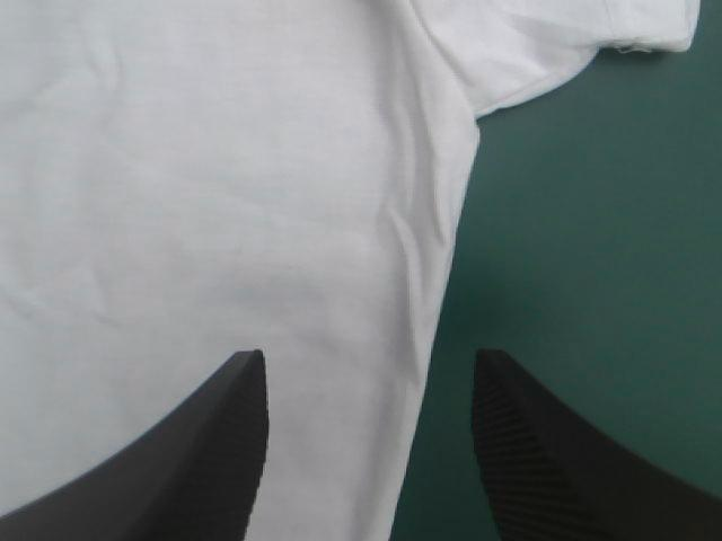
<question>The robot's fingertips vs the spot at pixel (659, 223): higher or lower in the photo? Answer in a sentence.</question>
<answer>The robot's fingertips are lower in the photo.</answer>
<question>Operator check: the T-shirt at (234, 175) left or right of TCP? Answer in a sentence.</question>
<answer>For the T-shirt at (234, 175), it's left.</answer>
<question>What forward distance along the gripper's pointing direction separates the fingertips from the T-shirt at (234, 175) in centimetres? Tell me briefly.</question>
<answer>Looks like 7.0 cm.</answer>
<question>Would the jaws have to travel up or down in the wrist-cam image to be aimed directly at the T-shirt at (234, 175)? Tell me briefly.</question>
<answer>Up, as the camera sees it.</answer>
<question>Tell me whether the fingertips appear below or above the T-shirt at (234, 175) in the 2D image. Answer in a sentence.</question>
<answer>The fingertips appear below the T-shirt at (234, 175) in the 2D image.</answer>
